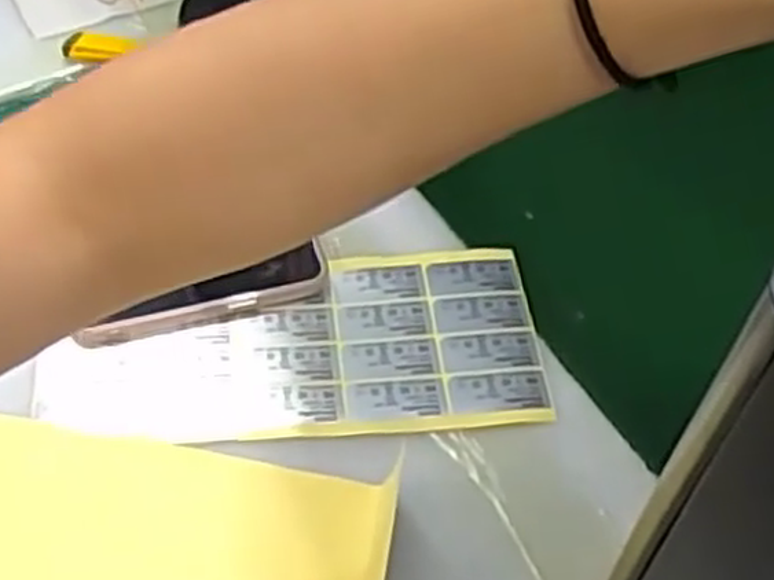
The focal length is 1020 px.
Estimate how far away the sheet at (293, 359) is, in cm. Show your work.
Edges: (33, 372), (536, 336)
True span ≈ 28.3 cm
Span in the image = √((536 - 33)² + (372 - 336)²) = 504 px
Depth = focal length · true span / span in the image = 1020 · 28.3 / 504 = 57.3 cm
